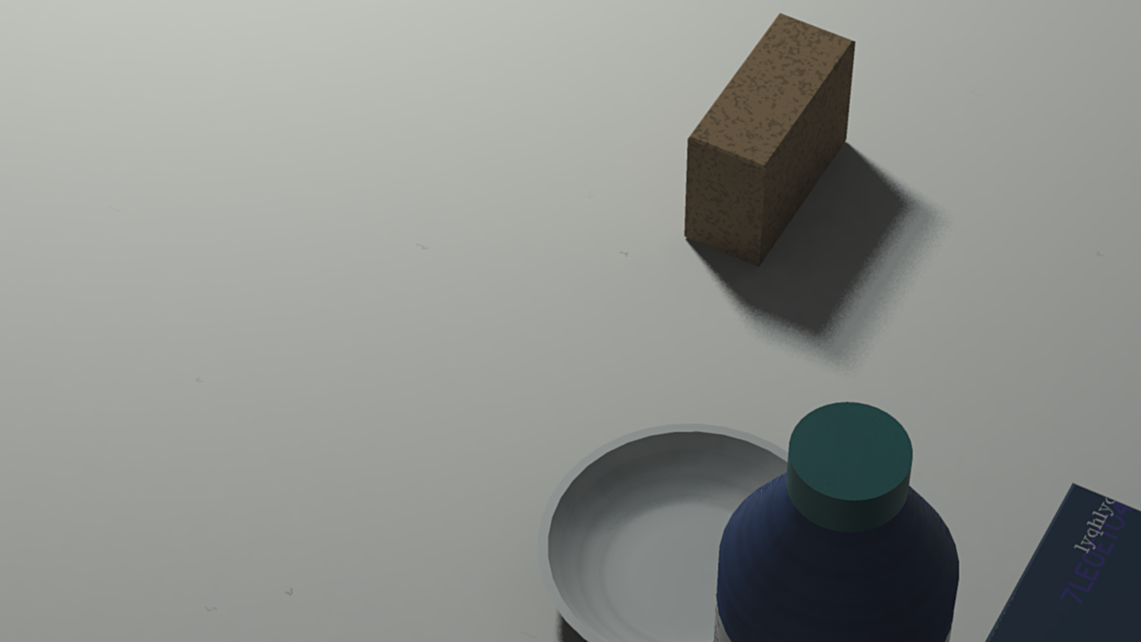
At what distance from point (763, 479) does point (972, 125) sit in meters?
0.174

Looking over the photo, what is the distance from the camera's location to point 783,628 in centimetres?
74.7

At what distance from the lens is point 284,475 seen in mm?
917

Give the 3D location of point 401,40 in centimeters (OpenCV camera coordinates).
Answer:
(-5.8, -9.6, 103.7)

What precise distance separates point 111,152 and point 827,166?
0.780 ft

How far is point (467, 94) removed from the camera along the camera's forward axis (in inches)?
40.16

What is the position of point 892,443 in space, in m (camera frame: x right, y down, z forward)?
(0.078, 0.030, 0.730)

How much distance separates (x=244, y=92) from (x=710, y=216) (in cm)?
17.1

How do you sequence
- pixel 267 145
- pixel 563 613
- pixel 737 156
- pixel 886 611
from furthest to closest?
1. pixel 267 145
2. pixel 737 156
3. pixel 563 613
4. pixel 886 611

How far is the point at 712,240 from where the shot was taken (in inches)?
38.24

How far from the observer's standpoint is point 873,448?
0.730 metres

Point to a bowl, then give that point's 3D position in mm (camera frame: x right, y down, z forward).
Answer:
(649,530), at (23, 62, 898)

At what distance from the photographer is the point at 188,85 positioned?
3.358 ft

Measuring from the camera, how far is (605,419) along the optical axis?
0.930 metres

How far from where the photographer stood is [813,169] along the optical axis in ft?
3.223

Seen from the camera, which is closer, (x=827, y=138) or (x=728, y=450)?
(x=728, y=450)

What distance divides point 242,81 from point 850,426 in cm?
35.8

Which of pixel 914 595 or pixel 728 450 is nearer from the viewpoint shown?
pixel 914 595
